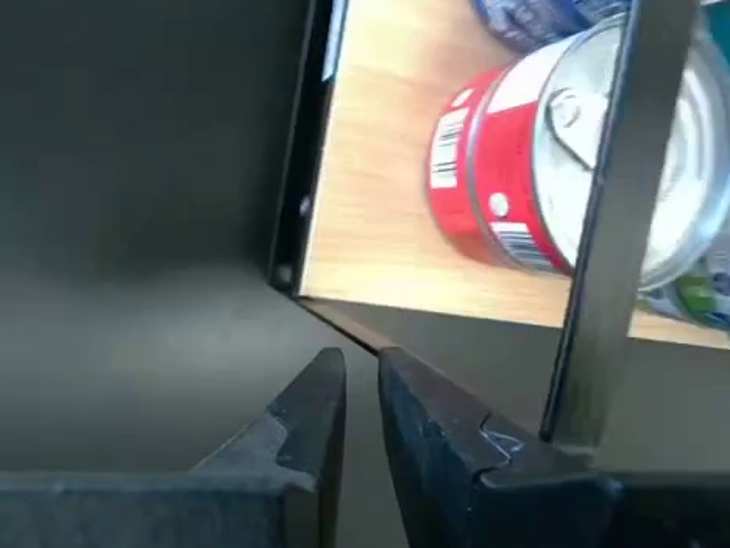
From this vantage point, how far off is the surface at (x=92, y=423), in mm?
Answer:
211 mm
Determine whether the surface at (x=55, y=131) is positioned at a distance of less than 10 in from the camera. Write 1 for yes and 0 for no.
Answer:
1
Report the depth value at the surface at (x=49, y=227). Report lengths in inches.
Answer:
7.6 in
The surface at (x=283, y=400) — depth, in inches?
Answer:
3.1 in
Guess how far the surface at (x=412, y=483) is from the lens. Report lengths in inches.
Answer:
3.3 in
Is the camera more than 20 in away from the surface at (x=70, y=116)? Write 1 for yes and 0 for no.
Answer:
0
